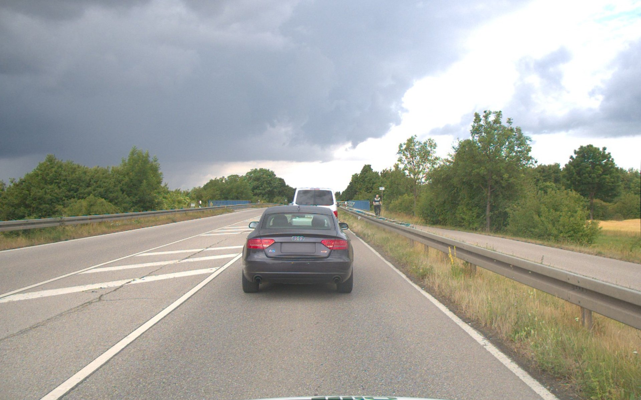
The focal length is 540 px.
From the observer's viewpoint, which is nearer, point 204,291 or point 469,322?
point 469,322

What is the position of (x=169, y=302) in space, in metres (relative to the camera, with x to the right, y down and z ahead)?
(-2.31, 1.49, 8.00)

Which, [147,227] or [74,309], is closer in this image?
[74,309]

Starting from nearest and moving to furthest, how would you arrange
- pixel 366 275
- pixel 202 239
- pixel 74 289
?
pixel 74 289, pixel 366 275, pixel 202 239

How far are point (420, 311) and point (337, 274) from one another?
4.39ft

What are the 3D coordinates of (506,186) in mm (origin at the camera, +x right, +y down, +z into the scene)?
(9762, -522, 29168)

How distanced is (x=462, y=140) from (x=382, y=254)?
1450cm

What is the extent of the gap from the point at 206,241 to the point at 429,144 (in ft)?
85.2

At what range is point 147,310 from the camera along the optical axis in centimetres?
731

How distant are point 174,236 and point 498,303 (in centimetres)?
1787

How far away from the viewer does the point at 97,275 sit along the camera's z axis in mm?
10830

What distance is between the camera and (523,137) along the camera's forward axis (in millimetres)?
26451

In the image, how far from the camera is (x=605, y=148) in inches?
2590

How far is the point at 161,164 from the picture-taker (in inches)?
1656

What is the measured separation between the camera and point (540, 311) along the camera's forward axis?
243 inches

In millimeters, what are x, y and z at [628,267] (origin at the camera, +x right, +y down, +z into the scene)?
(7220, 1617, 12873)

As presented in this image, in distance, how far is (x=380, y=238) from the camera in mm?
19046

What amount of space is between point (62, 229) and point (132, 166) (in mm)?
20959

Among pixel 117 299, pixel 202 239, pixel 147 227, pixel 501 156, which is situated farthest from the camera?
pixel 147 227

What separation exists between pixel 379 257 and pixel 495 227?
16.0 metres

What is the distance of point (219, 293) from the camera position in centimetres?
878

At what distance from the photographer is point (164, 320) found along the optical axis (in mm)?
6782

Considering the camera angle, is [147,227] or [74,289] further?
[147,227]
